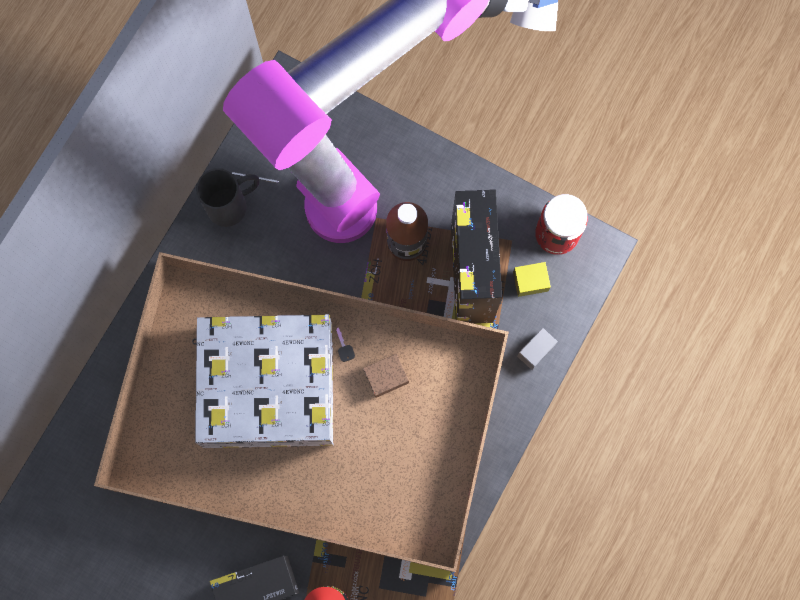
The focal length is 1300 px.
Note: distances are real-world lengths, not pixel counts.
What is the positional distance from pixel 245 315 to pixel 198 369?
155 millimetres

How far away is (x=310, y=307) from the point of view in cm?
223.6

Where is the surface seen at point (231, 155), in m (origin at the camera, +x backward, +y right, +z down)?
(-2.297, -0.298, -0.255)

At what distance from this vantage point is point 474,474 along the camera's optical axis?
82.84 inches

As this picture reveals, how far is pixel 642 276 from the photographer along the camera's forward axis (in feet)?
9.867

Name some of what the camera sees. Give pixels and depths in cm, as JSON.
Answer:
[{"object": "jar", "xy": [561, 224], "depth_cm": 214.0}, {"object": "block", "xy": [537, 348], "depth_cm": 218.2}]

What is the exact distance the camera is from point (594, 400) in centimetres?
294.8

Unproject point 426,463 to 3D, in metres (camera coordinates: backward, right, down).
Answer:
(-2.180, 0.044, 0.274)

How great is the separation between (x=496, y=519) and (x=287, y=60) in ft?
3.787

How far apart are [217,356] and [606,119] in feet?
4.422

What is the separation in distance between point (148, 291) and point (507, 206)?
25.01 inches

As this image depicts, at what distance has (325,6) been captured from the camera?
314.9cm

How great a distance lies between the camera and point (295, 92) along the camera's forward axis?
5.385 feet

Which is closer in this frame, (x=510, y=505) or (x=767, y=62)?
(x=510, y=505)

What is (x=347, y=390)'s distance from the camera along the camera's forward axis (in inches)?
86.84

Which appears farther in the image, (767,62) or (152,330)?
(767,62)

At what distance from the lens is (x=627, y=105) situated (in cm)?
309.4

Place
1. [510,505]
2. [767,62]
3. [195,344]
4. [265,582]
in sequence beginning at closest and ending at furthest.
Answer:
[265,582] → [195,344] → [510,505] → [767,62]
